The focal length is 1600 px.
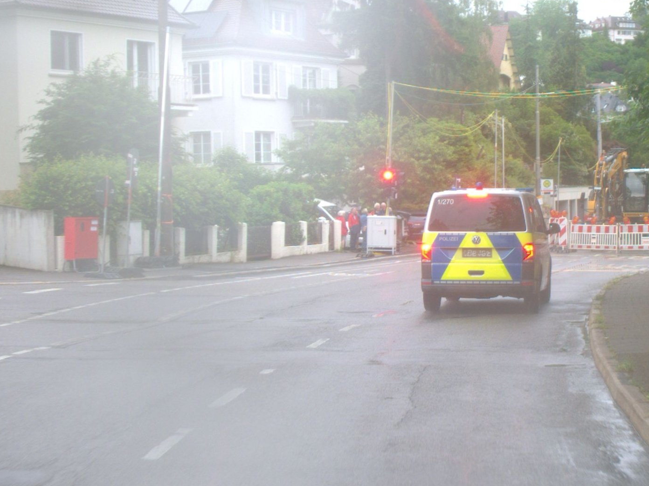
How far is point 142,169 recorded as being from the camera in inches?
1573

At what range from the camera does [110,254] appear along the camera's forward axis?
37.3 m

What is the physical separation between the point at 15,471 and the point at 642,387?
18.4 ft

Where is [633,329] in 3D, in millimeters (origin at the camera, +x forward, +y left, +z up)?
(19527, -3785, -1060)

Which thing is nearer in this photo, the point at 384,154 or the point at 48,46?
the point at 48,46

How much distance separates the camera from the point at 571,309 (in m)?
26.0

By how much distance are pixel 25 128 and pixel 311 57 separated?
23084mm

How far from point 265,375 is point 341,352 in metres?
2.77

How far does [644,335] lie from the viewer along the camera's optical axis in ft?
61.2

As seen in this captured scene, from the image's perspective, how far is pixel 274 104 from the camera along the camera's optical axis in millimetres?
70136

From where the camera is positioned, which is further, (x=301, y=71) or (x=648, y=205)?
(x=301, y=71)

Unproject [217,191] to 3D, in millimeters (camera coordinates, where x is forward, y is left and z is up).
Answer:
(44263, 2982, 1422)

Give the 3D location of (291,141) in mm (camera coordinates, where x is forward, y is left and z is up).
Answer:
(71057, 1474, 4481)

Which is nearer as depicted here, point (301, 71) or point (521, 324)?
point (521, 324)

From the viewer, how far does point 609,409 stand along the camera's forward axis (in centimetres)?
1296

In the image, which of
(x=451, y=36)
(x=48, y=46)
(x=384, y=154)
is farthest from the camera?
(x=451, y=36)

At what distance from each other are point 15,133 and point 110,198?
1471 centimetres

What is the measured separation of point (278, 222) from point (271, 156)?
19004 millimetres

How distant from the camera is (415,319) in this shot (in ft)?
77.9

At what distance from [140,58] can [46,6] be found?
211 inches

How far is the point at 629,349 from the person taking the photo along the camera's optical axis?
54.4 ft

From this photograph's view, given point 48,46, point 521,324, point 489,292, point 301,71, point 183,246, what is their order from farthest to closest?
point 301,71, point 48,46, point 183,246, point 489,292, point 521,324

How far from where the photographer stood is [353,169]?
61949 mm
